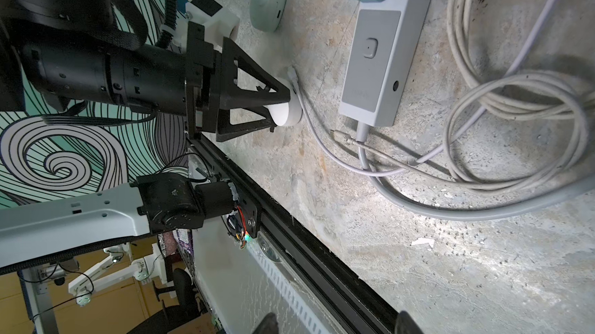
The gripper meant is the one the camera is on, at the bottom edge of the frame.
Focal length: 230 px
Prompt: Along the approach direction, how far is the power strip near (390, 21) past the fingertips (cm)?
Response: 13.9 centimetres forward.

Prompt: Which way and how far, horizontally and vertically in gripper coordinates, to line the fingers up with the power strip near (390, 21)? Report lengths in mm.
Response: It's 41 millimetres right and 118 millimetres up in the gripper's frame.

